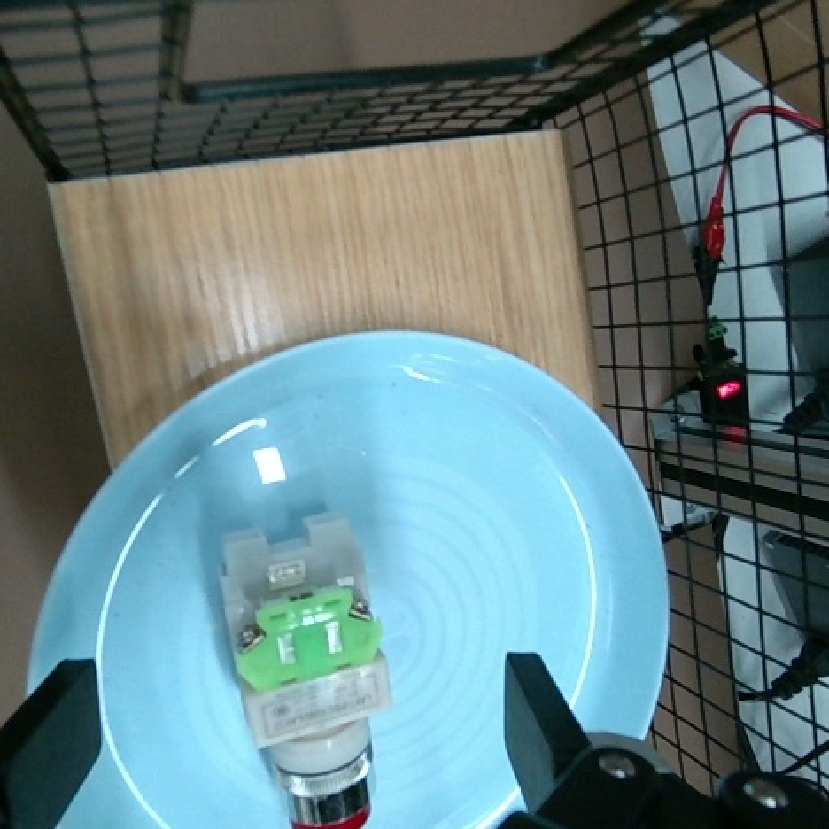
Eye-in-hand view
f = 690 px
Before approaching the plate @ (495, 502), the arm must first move 56 mm right and 30 mm up.
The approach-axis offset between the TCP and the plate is 52 mm.
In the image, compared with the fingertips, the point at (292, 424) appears higher.
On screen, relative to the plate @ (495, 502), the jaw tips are lower.
